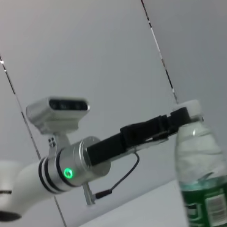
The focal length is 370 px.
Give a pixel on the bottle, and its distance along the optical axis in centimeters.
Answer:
(207, 191), 44.9 centimeters

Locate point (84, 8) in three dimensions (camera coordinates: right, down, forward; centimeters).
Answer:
(-7.5, -27.3, 97.9)

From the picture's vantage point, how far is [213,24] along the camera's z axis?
2.590ft

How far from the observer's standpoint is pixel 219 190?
449mm

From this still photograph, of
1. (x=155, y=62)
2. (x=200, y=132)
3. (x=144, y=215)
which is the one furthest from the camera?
(x=155, y=62)

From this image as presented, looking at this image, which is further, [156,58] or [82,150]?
[156,58]

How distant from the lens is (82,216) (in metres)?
0.944

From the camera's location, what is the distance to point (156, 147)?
1014 mm

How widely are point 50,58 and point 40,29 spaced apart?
0.075 meters

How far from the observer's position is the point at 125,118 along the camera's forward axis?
3.267 ft

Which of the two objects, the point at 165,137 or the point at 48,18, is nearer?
the point at 165,137

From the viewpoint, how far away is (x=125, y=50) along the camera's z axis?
3.299 ft

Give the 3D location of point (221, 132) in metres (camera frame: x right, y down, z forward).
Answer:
(0.267, 0.047, 0.898)

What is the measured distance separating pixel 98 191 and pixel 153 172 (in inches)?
6.28

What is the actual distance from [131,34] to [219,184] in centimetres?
64.5

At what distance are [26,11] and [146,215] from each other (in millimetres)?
568

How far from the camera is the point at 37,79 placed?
0.938 metres

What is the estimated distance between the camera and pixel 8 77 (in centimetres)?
92.1
